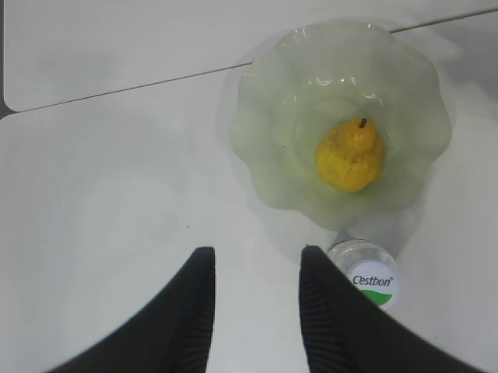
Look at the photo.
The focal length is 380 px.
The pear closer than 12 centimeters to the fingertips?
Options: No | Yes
No
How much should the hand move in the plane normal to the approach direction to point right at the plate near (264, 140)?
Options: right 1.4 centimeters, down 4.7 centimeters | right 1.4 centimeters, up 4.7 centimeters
right 1.4 centimeters, down 4.7 centimeters
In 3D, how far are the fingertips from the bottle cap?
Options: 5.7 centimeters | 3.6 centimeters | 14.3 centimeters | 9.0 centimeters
14.3 centimeters
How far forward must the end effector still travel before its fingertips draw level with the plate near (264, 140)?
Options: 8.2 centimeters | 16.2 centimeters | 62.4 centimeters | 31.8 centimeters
31.8 centimeters
